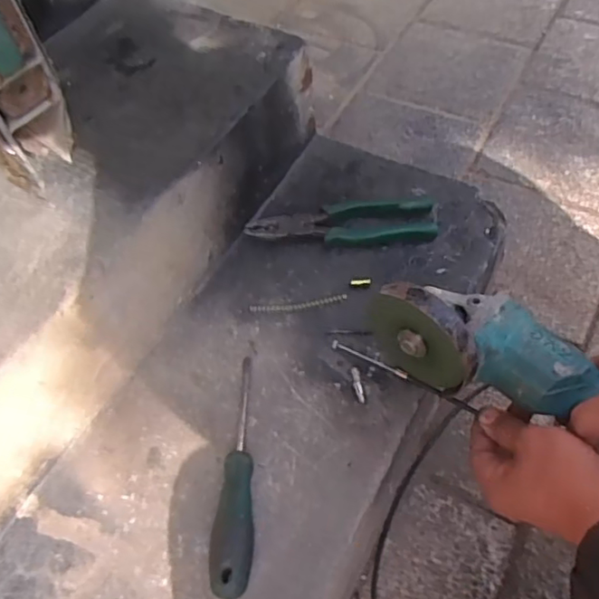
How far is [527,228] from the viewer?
0.852 m

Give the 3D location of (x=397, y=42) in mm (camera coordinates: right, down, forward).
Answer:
(188, -492, 1109)

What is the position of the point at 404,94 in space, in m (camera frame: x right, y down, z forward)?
(0.190, -0.372, 1.054)

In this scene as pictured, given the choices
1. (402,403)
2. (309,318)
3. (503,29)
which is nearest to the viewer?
(402,403)

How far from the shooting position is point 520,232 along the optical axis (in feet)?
2.783

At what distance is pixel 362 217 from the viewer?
64.4 cm

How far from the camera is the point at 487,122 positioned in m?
0.993

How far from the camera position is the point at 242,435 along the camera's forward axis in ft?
1.692

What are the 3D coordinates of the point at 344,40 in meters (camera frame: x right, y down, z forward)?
(0.088, -0.509, 1.138)

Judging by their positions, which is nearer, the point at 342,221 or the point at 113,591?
the point at 113,591

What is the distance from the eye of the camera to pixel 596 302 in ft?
2.559

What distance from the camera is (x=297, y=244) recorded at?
634 millimetres

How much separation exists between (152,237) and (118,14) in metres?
0.310

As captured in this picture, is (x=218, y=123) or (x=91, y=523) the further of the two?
(x=218, y=123)

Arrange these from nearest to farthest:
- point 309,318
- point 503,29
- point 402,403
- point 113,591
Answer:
point 113,591 < point 402,403 < point 309,318 < point 503,29

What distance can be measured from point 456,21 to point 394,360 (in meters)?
0.895

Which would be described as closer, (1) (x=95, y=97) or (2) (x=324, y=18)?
(1) (x=95, y=97)

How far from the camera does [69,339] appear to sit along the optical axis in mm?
469

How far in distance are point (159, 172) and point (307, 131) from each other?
24.1 centimetres

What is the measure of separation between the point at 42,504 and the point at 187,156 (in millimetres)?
330

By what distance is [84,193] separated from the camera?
509 millimetres

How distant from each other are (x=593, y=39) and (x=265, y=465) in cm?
105.3

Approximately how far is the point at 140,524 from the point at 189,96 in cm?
40.2
